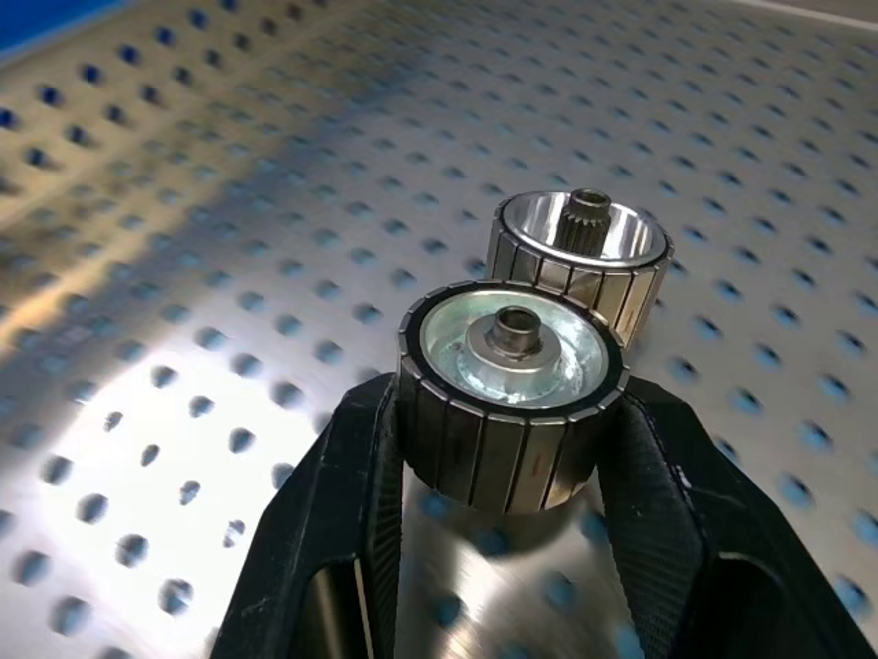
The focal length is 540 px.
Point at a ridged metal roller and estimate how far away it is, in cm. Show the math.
Pixel: (513, 374)
Endpoints: (399, 397), (618, 397)
Span in the image = 618 − 399 = 219 px
True span ≈ 3.3 cm
Distance from the camera = focal length × true span / span in the image = 540 × 3.3 / 219 = 8.1 cm
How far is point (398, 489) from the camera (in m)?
0.084
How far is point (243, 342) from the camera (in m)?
0.145
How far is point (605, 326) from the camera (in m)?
0.097
